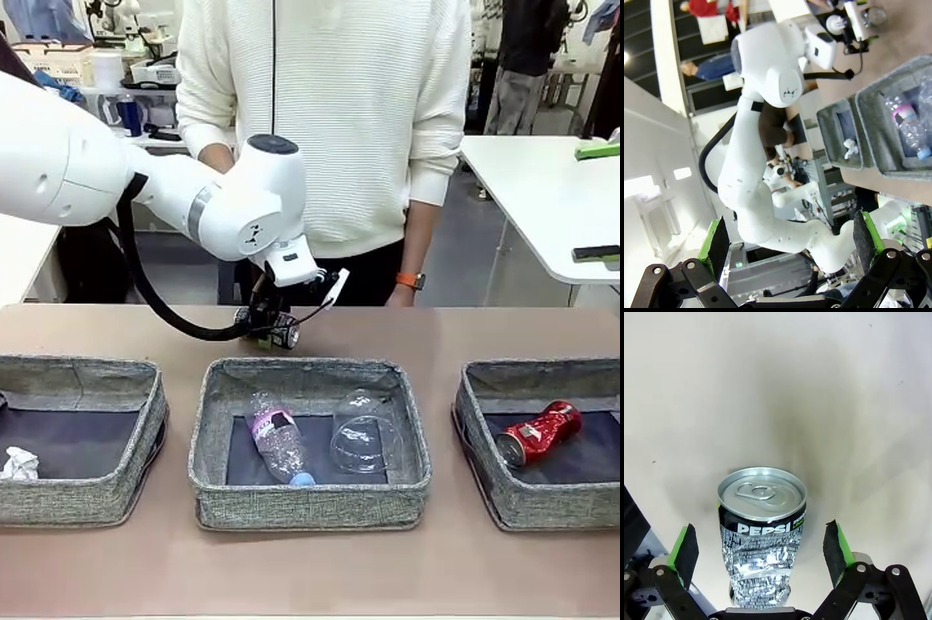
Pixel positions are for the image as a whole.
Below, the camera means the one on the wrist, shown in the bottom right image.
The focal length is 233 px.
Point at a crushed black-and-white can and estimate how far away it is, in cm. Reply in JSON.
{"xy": [761, 536], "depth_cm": 11.8}
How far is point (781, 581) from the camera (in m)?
0.135
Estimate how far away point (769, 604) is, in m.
0.142
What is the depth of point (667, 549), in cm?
21.8
